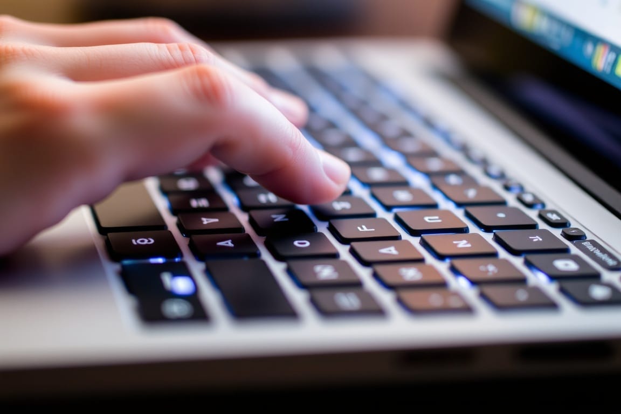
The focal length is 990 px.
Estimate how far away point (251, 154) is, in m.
0.27
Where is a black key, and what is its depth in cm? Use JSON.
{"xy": [249, 289], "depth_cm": 23.9}
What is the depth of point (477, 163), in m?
0.32
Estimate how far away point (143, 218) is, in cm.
27.3
